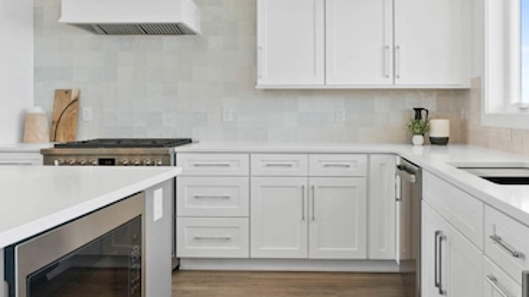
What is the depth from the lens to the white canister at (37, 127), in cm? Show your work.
Opposite edges: (36, 106), (36, 144)
True span across the view ~ 30.1 cm
Span in pixels = 144 - 106 = 38 px
Focal length ~ 510 px
Depth = focal length * true span / span in pixels = 510 * 30.1 / 38 = 404.0 cm
